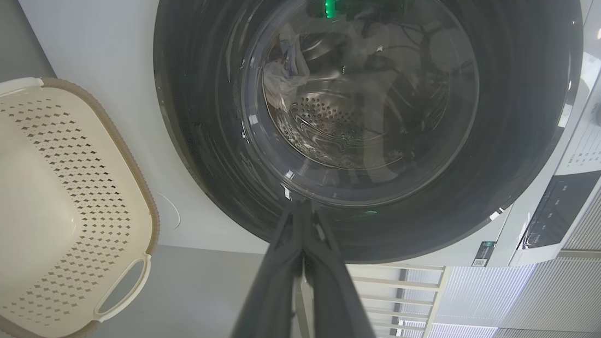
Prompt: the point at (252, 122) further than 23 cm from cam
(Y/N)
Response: Y.

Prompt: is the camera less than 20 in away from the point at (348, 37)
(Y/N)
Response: Y.

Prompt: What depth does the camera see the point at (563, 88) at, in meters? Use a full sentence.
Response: Relative to the camera, the point at (563, 88) sits at a depth of 0.227 m.

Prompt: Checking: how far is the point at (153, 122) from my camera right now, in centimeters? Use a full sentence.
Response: The point at (153, 122) sits 39.2 cm from the camera.

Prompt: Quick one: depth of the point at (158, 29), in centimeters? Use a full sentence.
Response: The camera is separated from the point at (158, 29) by 28.3 cm.

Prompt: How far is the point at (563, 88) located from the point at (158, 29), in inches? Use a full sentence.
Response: In the real scene, the point at (563, 88) and the point at (158, 29) are separated by 16.0 in, point to point.

